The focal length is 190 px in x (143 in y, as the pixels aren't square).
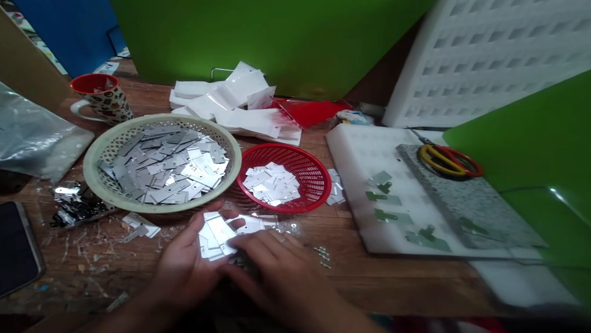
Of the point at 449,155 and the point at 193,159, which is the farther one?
the point at 449,155

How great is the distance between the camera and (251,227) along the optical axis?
32.8 centimetres

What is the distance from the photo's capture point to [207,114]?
0.384 m

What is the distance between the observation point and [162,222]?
271 mm

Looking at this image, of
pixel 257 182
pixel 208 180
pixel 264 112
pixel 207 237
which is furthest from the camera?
pixel 264 112

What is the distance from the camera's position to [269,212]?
1.186 feet

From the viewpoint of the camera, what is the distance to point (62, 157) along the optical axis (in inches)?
8.80

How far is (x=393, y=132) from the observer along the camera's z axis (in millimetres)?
546

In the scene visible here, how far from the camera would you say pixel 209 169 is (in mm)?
291

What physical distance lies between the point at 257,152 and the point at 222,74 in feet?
1.045

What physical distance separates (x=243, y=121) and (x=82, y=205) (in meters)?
0.355

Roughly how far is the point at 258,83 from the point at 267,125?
0.161 m

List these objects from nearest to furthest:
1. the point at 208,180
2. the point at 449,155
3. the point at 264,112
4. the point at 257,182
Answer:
the point at 208,180 < the point at 257,182 < the point at 264,112 < the point at 449,155

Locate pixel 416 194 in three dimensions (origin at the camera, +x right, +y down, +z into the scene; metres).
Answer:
(0.206, 0.065, 0.442)

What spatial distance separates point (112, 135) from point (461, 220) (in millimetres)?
593

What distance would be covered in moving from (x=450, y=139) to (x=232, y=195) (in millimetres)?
526

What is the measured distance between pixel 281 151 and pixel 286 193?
0.352 ft

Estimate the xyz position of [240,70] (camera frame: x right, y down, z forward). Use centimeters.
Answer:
(-12.9, -31.7, 43.4)

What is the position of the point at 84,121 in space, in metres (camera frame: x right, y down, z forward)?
(-0.462, -0.132, 0.292)

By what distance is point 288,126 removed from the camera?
45.0 centimetres

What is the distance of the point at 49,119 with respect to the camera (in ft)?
0.673

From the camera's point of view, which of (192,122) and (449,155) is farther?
(449,155)
